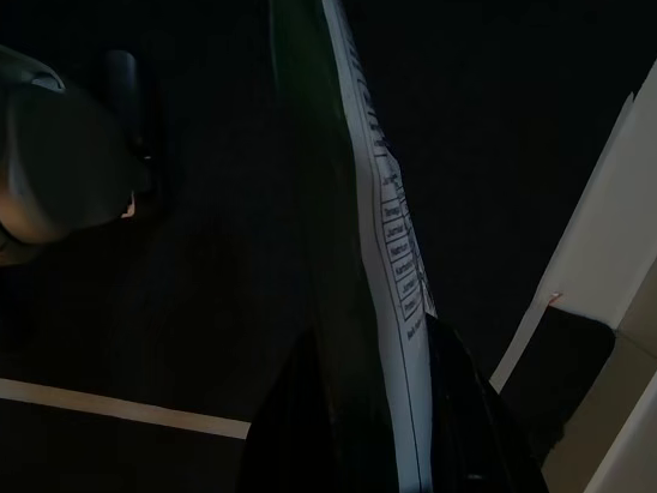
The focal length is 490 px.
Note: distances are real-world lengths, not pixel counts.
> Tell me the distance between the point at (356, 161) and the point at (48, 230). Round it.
My estimate is 21 cm.
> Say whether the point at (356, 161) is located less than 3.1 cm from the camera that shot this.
no
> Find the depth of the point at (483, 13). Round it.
Estimated at 57 cm.
